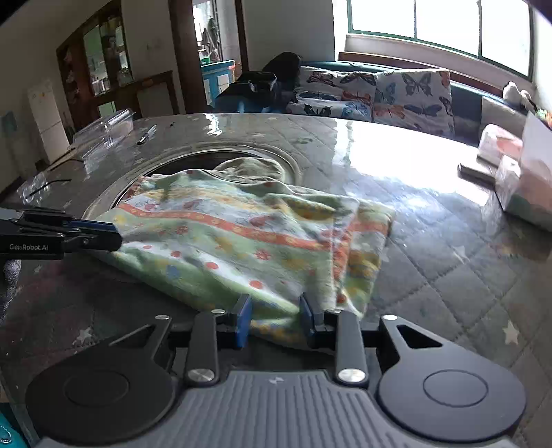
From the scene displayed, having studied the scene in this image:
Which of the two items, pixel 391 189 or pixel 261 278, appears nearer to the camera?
pixel 261 278

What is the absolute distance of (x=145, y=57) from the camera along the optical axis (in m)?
2.19

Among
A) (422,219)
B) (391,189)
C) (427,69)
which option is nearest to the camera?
(422,219)

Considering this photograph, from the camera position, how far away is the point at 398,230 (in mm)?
238

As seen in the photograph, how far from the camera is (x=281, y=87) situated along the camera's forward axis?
5.300ft

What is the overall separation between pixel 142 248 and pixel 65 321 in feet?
0.37

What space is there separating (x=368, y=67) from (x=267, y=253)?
1.98 metres

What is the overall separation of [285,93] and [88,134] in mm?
1564

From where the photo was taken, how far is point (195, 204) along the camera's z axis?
0.25 meters

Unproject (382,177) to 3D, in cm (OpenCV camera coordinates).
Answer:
(14.3, -8.2, 31.7)

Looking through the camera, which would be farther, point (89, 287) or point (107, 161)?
point (107, 161)

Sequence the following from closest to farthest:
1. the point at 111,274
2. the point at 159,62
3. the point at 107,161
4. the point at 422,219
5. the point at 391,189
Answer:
1. the point at 111,274
2. the point at 422,219
3. the point at 391,189
4. the point at 107,161
5. the point at 159,62

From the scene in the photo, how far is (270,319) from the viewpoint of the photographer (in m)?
0.17

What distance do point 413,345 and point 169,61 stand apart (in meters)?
3.14

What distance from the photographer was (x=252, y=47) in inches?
71.17

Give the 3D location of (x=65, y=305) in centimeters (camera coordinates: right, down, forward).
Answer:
(-21.5, 6.8, 18.9)

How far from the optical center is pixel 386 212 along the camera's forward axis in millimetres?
230

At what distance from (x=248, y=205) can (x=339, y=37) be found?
234.8 centimetres

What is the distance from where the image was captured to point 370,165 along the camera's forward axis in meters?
0.34

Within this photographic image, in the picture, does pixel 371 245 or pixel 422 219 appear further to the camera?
pixel 422 219

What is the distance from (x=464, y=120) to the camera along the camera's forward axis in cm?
134.8

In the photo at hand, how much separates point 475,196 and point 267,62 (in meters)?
2.20

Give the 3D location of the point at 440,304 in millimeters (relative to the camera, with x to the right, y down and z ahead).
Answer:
(132, 53, 170)
